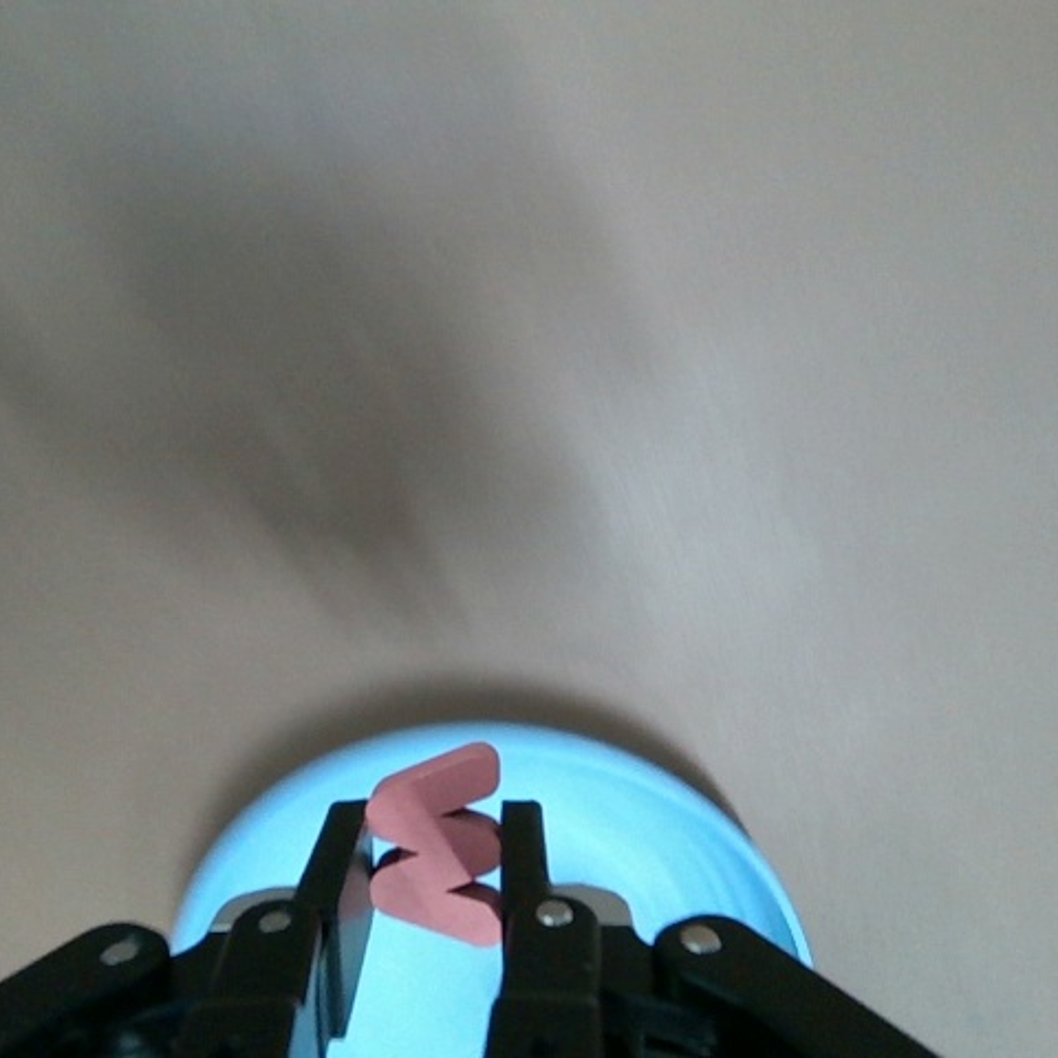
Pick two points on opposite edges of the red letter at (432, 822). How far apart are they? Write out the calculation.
Real size ≈ 3.1 cm
Endpoints: (431, 760), (435, 932)
Apparent size = sqrt((435 - 431)^2 + (932 - 760)^2) = 172 px
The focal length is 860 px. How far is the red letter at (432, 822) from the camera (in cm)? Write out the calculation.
Distance = focal length * real size / apparent size = 860 * 3.1 / 172 = 15.5 cm
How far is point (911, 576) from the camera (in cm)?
24.9
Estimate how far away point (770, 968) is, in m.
0.103
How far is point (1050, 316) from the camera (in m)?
0.232
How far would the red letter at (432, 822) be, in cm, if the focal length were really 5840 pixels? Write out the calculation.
Distance = focal length * real size / apparent size = 5840 * 3.1 / 172 = 105.3 cm
